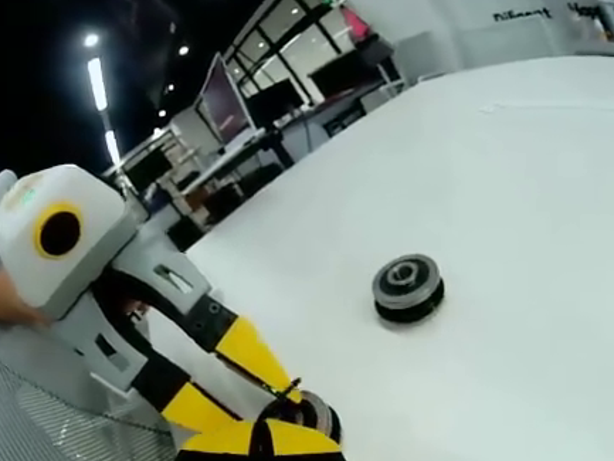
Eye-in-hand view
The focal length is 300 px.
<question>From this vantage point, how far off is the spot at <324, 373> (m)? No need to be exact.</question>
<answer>0.16 meters</answer>
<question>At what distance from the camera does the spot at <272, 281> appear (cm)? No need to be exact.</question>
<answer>28 centimeters</answer>
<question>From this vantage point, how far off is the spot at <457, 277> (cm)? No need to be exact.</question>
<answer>17 centimeters</answer>
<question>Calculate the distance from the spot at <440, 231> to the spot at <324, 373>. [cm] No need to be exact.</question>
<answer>14 centimeters</answer>
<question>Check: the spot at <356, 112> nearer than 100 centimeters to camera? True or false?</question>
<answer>False</answer>
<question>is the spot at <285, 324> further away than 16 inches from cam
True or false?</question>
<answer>False</answer>
